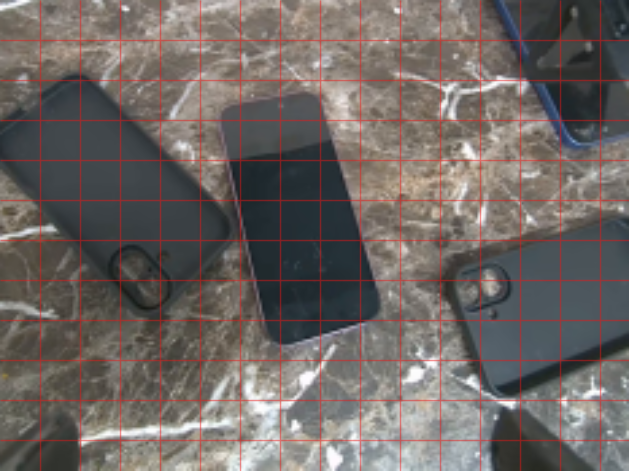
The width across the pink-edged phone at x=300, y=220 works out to 2.7 inches.
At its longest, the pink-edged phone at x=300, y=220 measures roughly 5.7 inches.
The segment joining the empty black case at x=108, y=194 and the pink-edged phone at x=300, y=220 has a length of 4.6 inches.
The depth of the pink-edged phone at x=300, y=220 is 10.1 inches.
